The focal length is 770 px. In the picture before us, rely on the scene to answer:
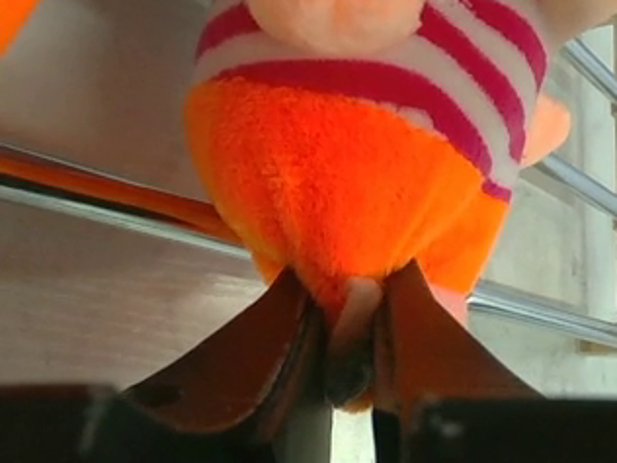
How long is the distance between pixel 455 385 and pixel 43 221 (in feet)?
0.35

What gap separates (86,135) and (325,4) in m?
0.08

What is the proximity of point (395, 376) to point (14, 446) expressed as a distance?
2.03 inches

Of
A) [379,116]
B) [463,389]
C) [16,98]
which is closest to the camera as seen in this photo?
[463,389]

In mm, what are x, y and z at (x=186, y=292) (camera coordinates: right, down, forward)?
(-28, 14, 184)

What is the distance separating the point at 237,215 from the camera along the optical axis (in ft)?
0.39

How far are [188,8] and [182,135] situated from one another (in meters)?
0.03

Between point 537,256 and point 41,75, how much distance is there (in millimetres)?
233

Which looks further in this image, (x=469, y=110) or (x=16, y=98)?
(x=16, y=98)

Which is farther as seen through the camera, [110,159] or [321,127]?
[110,159]

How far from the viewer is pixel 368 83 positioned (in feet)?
0.36

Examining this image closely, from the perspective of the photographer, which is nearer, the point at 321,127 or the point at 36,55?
the point at 321,127

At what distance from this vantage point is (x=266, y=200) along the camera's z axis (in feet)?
0.37

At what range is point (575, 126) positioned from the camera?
1.216ft

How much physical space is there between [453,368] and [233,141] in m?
0.05

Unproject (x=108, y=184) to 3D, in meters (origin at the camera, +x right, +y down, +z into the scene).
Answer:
(-0.036, -0.009, 0.144)

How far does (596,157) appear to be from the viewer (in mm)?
375

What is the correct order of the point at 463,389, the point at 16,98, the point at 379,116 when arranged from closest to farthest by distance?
1. the point at 463,389
2. the point at 379,116
3. the point at 16,98

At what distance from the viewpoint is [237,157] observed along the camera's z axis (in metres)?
0.11

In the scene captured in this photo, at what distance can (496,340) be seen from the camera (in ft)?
0.97

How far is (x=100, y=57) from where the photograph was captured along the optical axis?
0.17 metres

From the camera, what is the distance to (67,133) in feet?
0.53

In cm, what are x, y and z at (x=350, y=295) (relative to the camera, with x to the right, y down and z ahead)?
(0.6, 0.9, 11.3)
